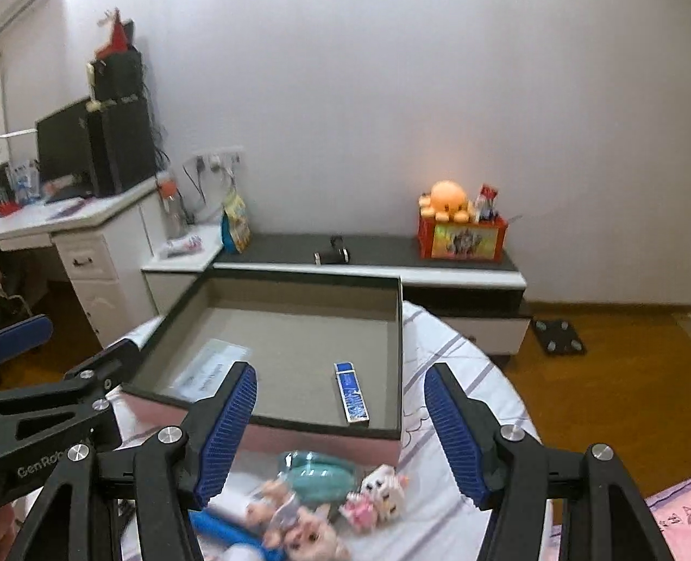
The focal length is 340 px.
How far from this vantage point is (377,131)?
1.214m

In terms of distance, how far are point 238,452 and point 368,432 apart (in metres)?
0.131

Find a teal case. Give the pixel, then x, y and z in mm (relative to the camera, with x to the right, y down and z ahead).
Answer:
(317, 471), at (-21, 146, 226)

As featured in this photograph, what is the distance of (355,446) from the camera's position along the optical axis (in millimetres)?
247

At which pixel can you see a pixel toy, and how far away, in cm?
[377,496], 21.2 cm

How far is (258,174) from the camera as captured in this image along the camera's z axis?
1332 mm

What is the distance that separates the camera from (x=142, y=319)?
3.833ft

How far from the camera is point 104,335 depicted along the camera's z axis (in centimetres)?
117.0

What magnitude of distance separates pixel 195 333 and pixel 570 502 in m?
0.441

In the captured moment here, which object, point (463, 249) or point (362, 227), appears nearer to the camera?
point (463, 249)

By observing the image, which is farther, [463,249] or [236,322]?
[463,249]

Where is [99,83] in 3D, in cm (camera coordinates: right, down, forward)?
(-93.9, -76.5, 85.4)

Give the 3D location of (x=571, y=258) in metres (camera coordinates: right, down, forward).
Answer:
(1.150, -0.115, 1.419)

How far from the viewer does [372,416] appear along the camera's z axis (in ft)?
1.013

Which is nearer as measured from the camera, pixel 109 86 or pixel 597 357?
pixel 109 86

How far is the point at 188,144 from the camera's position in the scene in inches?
49.86

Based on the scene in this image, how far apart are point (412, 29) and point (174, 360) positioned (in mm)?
1304

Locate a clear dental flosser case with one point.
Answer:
(208,370)

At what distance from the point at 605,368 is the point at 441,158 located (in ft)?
4.065

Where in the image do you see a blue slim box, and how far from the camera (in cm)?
[352, 393], 31.7 cm

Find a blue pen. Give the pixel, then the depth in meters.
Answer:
(231, 531), 0.190 meters

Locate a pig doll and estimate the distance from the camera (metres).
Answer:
[309, 536], 0.186 metres

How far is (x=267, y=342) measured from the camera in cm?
40.4
